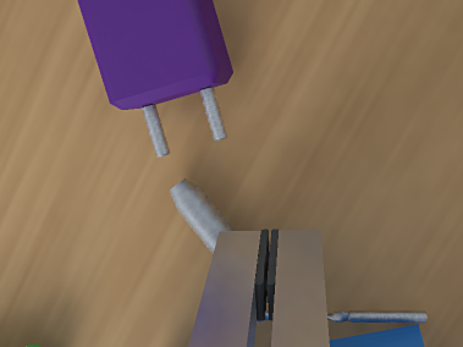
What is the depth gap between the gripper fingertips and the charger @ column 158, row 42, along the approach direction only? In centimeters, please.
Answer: 0.9 cm
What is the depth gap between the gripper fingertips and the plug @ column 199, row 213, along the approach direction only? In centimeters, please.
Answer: 0.8 cm
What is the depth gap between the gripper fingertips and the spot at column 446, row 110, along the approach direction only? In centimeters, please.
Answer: 1.8 cm
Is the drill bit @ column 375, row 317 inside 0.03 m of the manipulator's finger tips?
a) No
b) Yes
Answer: a) No
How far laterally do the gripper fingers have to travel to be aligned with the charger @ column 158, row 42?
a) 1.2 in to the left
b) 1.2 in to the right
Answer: a) 1.2 in to the left
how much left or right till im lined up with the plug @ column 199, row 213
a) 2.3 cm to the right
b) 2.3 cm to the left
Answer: b) 2.3 cm to the left
